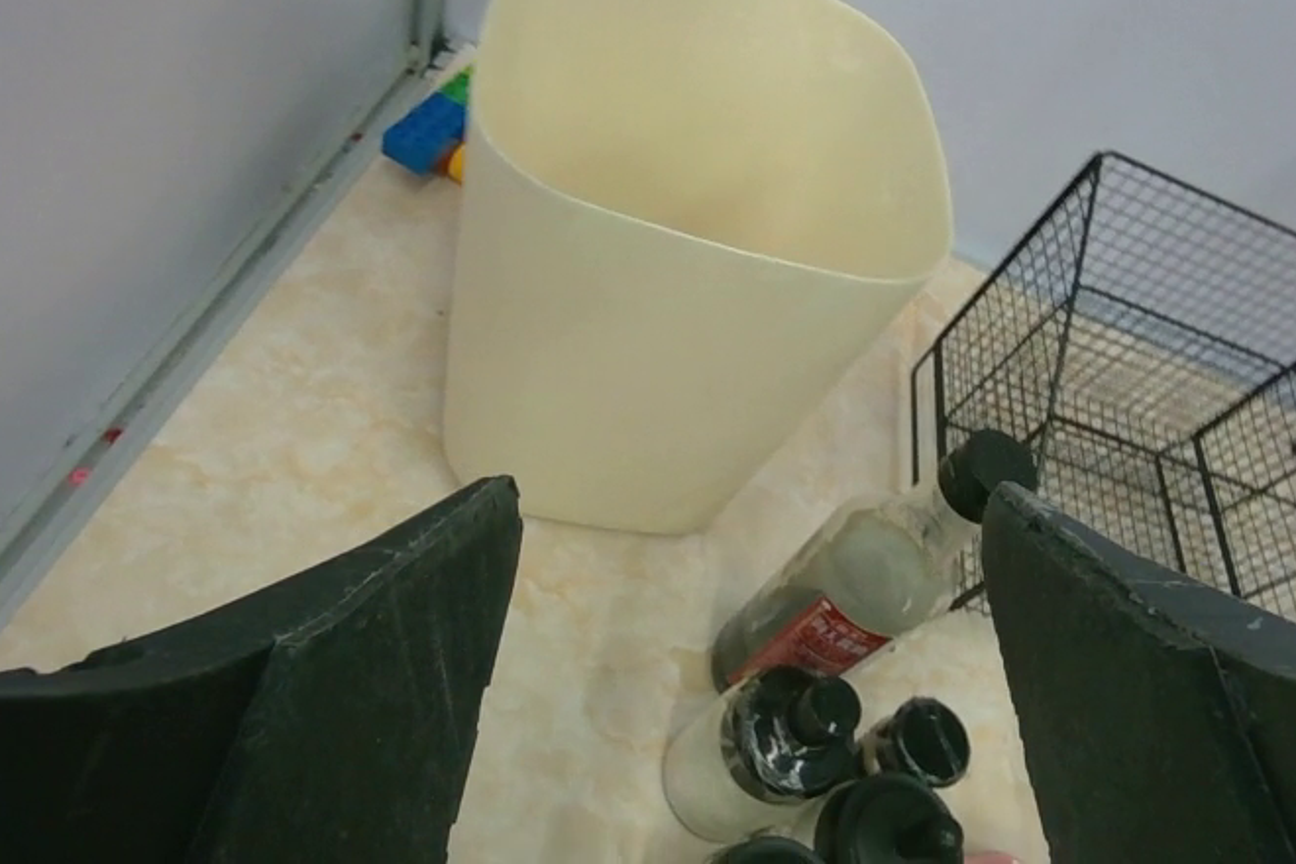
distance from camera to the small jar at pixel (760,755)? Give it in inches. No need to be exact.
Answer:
~14 inches
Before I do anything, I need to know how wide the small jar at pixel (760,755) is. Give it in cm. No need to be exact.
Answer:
~6 centimetres
